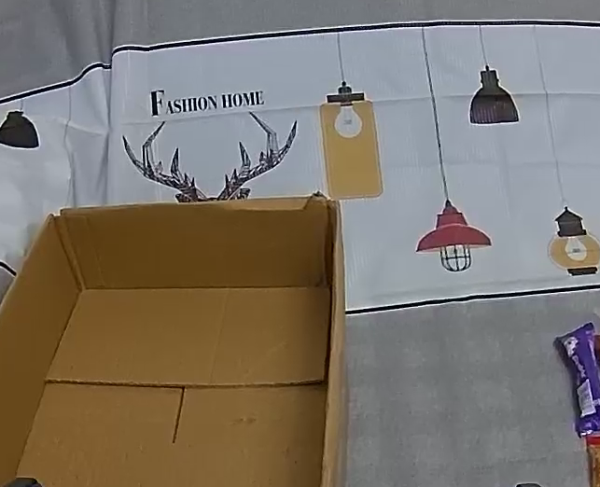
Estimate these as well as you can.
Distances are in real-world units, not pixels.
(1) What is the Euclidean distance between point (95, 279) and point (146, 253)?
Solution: 6.7 cm.
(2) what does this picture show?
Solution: an empty open cardboard box sits on a grey and white printed cover, with a purple wrapper at the right edge.
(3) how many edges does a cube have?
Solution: a cube has 12 edges.
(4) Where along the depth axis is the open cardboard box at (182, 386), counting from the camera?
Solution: 60.5 cm.
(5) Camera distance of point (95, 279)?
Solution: 70.8 cm.
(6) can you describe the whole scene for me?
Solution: an open, empty cardboard box takes up the lower left of the view, resting on a grey covering with a white printed band. the band has pictures of hanging lamps, a pair of antlers and the words "fashion home". at the right edge there's a shiny purple wrapper, partly cut off, with something orange below it.
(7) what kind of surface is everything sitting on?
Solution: it's a grey cloth-like covering with a white band printed with hanging lamps and antlers.
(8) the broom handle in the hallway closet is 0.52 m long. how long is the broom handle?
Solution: the broom handle is 0.52 m long.
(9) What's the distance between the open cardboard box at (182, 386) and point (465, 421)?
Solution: 25.1 cm.
